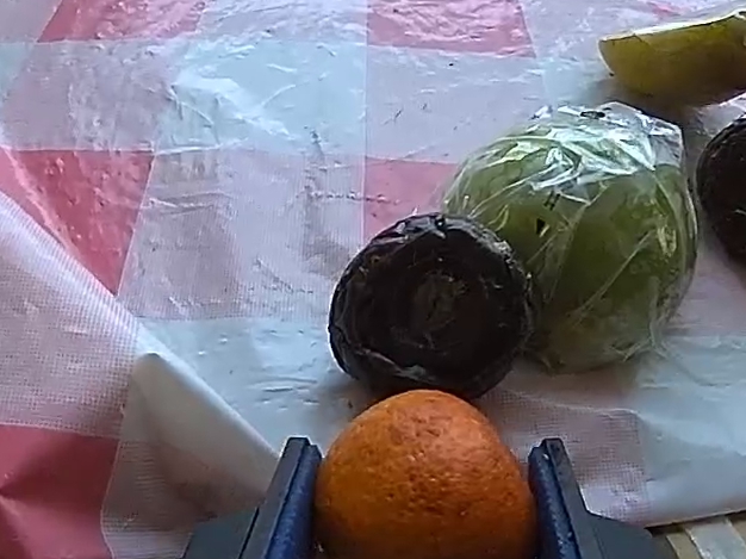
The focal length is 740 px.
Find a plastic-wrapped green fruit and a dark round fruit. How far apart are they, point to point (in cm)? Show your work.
Plastic-wrapped green fruit: at (586, 192), depth ≈ 14.7 cm
Dark round fruit: at (434, 299), depth ≈ 13.7 cm
Difference across the image ≈ 3.8 cm
Depth difference = 14.7 - 13.7 = 1.0 cm
Total distance = sqrt(difference across the image^2 + depth difference^2) = sqrt(3.8^2 + 1.0^2) = 3.9 cm
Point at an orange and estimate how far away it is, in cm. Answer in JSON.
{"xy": [427, 520], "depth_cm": 10.0}
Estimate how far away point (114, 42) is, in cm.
21.7
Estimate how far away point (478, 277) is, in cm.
13.7
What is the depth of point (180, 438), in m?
0.121
